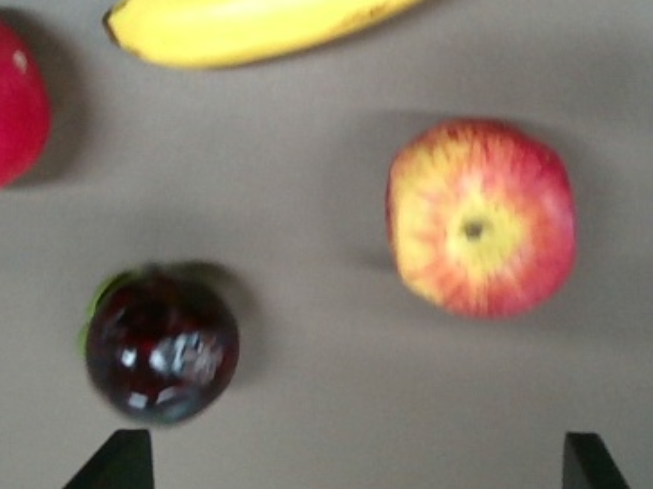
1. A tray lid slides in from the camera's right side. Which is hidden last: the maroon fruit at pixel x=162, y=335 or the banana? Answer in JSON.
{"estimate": "the maroon fruit"}
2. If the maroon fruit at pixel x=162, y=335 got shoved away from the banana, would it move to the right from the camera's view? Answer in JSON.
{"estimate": "no"}
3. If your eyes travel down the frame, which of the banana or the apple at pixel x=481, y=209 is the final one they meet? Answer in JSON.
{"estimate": "the apple"}
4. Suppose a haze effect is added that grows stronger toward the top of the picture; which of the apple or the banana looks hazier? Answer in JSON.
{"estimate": "the banana"}
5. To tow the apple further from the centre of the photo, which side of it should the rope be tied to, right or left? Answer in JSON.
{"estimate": "right"}
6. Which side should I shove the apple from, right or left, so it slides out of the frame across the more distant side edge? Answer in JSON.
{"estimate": "right"}
